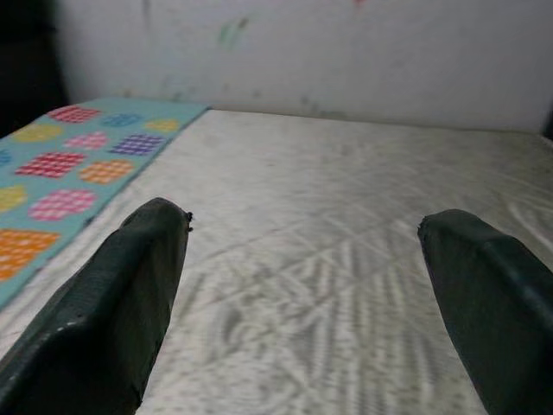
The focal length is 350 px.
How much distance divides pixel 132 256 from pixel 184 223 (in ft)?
0.105

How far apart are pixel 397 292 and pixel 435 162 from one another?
1.916ft

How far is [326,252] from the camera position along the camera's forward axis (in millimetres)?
655

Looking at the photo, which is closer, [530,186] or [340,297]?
[340,297]

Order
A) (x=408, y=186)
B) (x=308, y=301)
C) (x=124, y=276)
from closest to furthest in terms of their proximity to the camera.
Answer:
(x=124, y=276) < (x=308, y=301) < (x=408, y=186)

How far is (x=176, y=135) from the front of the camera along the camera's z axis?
1121 millimetres

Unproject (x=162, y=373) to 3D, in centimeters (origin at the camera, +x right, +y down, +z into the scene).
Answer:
(-14.4, 21.2, 44.2)

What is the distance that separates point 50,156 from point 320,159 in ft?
2.428

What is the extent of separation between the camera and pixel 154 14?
1256mm

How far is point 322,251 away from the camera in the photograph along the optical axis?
66.0 cm

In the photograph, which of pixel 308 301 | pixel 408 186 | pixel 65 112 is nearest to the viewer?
pixel 308 301

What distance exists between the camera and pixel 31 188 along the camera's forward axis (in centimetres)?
82.5

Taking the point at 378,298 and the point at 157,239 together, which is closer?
the point at 157,239

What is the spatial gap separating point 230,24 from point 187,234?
1310 millimetres

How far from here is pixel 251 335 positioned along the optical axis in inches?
19.47

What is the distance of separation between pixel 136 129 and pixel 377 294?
3.039ft

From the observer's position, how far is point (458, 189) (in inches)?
35.02

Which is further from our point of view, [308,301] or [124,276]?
[308,301]

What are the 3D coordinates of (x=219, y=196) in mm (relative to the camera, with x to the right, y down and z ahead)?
(-132, -18, 814)

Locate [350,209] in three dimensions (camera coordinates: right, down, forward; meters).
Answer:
(0.162, 0.011, 0.787)

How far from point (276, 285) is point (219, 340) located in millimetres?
131

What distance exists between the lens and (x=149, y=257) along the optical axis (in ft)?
0.236

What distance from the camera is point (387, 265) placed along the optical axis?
632 millimetres
